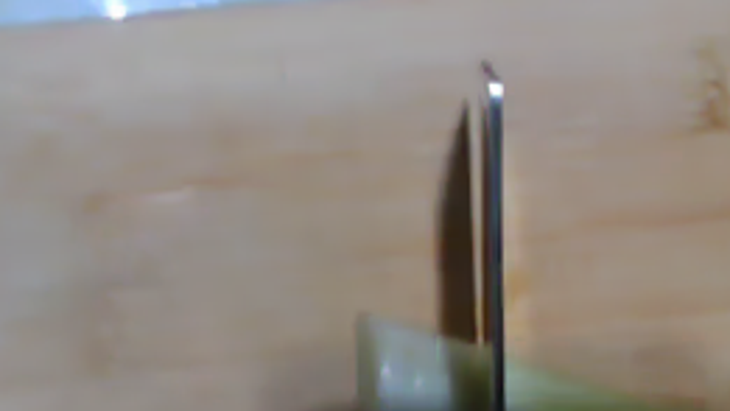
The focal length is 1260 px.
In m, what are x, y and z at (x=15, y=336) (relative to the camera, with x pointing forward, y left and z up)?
(0.272, 0.076, -0.029)

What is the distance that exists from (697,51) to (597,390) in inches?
3.11

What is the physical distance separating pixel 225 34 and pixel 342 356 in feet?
0.248

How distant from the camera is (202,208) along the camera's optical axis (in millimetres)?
278

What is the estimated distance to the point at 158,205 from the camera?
0.907ft

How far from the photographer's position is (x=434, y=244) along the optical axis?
11.17 inches

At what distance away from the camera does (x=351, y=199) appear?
0.282 metres

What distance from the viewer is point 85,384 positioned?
0.274 m

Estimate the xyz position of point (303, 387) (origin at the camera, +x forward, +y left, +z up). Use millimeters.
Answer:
(280, 14, -41)

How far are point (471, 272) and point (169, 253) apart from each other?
67 mm

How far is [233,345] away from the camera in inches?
10.95

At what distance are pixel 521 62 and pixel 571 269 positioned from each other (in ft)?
0.156

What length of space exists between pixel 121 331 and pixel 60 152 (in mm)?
41

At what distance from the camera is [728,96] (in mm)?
291

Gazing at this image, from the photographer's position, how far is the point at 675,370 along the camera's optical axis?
289mm

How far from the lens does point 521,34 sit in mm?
286

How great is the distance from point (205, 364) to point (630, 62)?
4.58 inches

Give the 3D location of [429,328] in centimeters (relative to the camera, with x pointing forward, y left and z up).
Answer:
(28.3, -1.4, -2.8)
